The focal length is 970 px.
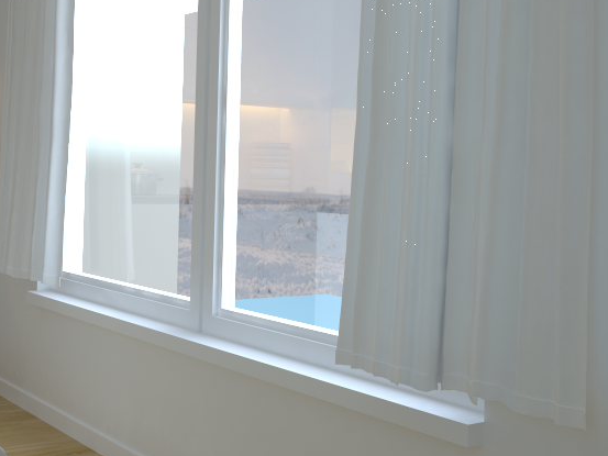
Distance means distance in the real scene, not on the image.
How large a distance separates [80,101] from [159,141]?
2.58ft

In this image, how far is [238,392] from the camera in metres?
3.00

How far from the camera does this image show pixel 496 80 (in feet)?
6.51

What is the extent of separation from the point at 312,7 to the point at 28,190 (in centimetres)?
185

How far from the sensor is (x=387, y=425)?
243 cm

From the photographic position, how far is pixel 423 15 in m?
2.14

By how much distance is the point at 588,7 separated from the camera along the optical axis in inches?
72.0

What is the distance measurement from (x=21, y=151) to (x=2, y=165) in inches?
15.3

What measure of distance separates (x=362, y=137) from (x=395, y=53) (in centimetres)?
24

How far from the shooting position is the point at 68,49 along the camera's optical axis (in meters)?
4.02

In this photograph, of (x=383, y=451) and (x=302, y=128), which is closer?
(x=383, y=451)

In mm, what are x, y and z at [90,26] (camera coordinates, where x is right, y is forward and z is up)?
(-919, 4144, 866)

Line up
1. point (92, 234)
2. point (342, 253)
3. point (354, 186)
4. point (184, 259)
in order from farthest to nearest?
1. point (92, 234)
2. point (184, 259)
3. point (342, 253)
4. point (354, 186)

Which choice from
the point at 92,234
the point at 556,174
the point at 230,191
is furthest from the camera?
the point at 92,234

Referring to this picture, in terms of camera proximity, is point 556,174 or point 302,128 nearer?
point 556,174

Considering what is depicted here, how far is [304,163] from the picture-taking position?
2869mm

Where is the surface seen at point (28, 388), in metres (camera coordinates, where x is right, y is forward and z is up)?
(-1.24, 4.46, -0.72)

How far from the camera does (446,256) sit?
7.02ft

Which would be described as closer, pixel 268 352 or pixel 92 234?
pixel 268 352

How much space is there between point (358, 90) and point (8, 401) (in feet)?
9.66

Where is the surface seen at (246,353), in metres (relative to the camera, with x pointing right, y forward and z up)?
(-0.17, 2.94, -0.37)

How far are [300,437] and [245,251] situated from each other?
26.3 inches

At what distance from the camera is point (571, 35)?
1.85 m
